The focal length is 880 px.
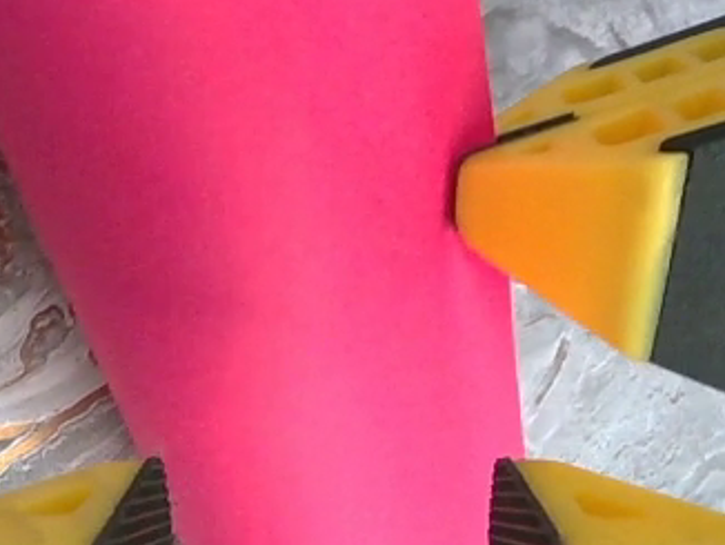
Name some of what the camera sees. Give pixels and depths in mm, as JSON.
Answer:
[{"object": "curved paper", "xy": [243, 136], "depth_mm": 120}]

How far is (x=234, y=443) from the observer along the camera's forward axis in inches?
5.51

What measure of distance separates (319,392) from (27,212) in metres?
0.05

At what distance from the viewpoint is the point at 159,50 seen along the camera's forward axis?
4.36 inches

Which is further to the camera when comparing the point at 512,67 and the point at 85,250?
the point at 512,67

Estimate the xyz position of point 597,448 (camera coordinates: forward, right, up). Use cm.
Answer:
(27.8, 7.2, -5.3)

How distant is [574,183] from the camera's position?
13.5 cm

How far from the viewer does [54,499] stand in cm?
8.0

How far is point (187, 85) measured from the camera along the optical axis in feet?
0.37

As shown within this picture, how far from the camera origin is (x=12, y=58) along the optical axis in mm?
111

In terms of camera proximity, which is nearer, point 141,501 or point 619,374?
point 141,501

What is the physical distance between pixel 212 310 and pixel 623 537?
0.235 ft

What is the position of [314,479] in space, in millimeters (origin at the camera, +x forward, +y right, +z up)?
(147, -8, -34)

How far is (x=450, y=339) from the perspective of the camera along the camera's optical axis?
158mm

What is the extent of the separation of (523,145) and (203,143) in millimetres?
56

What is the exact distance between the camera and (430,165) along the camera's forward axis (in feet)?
0.47

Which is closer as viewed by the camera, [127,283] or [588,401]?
[127,283]

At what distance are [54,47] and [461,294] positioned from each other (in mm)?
83
